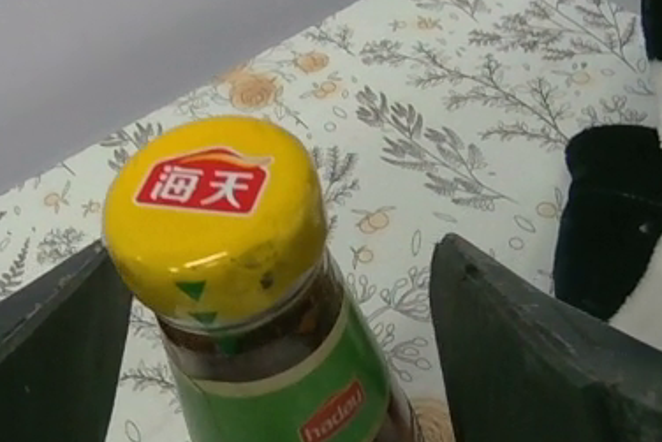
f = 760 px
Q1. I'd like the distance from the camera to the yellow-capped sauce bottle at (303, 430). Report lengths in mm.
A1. The yellow-capped sauce bottle at (303, 430) sits about 126 millimeters away.

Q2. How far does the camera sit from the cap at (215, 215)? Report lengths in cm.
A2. The camera is 10.5 centimeters from the cap at (215, 215).

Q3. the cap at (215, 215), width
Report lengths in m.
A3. About 0.031 meters, judging by the image.

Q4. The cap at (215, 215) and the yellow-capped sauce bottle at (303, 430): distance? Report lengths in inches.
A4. About 1.8 inches, straight-line.

